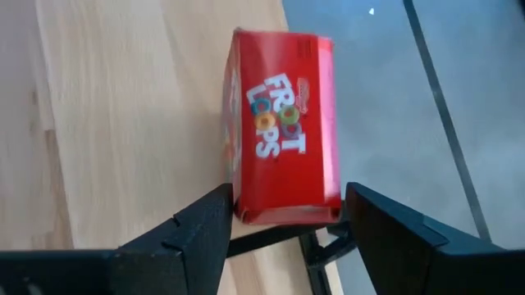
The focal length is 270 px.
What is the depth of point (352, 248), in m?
0.339
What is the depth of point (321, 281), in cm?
34.9
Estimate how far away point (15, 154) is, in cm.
30.3
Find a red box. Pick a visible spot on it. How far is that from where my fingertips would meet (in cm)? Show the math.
Where the fingertips would meet: at (293, 193), depth ≈ 10.9 cm
Red box: at (277, 93), depth ≈ 9.6 cm
Forward = object depth - fingertip depth = 9.6 - 10.9 = -1.3 cm
Right of the fingertips ≈ -0.7 cm
Down from the fingertips ≈ -3.8 cm
Total distance = sqrt(forward^2 + right^2 + down^2) = sqrt((-1.3)^2 + (-0.7)^2 + (-3.8)^2) = 4.1 cm
